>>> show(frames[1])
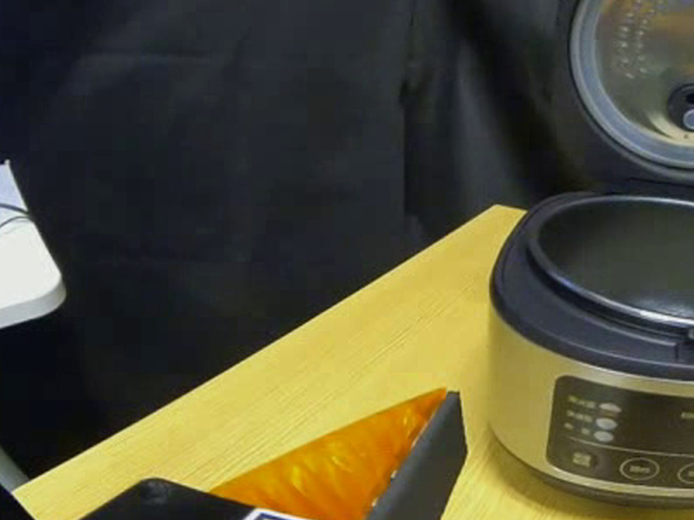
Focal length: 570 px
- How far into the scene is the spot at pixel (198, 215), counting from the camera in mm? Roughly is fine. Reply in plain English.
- 856 millimetres.
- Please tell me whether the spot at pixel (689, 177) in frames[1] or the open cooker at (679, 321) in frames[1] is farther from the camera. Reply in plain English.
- The spot at pixel (689, 177) in frames[1] is more distant.
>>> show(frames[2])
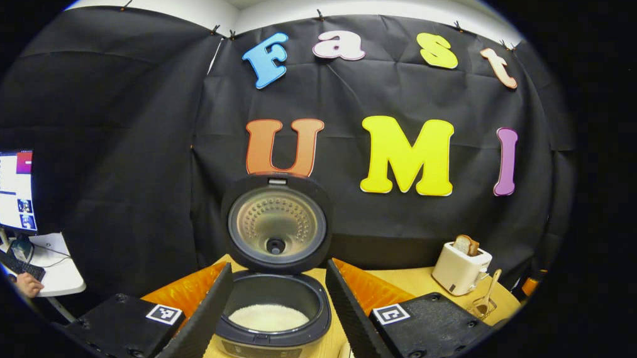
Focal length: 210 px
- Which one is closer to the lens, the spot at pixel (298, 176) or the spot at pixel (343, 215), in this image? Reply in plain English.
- Looks like the spot at pixel (298, 176).
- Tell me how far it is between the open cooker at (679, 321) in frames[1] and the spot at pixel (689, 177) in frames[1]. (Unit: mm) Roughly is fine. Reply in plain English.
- Roughly 195 millimetres in a straight line.
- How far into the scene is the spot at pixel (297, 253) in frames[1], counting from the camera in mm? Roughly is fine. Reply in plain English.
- The spot at pixel (297, 253) in frames[1] sits about 919 millimetres away.
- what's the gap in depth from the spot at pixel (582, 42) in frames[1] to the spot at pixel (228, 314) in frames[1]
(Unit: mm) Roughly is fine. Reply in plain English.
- Depth difference is 596 millimetres.
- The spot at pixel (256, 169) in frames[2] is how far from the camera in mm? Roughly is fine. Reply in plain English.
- Looks like 713 millimetres.
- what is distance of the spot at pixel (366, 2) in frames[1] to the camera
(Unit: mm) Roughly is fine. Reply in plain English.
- 788 millimetres or so.
